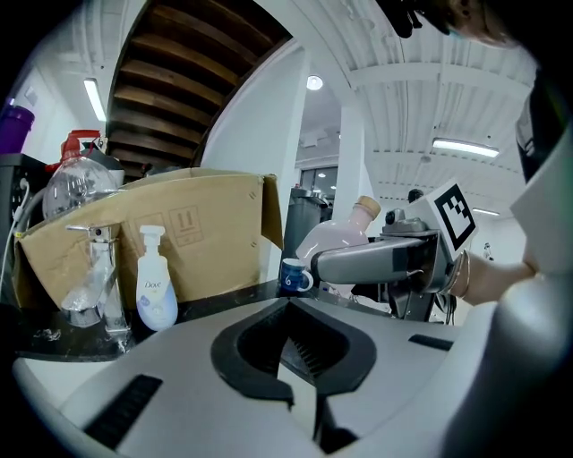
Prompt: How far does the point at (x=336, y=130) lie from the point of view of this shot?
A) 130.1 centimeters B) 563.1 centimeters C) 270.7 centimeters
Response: C

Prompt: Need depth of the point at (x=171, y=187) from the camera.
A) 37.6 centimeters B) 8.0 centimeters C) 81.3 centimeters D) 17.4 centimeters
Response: D

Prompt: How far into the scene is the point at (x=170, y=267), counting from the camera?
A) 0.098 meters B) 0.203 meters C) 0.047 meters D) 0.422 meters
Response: B

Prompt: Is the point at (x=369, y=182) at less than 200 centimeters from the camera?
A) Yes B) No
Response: B

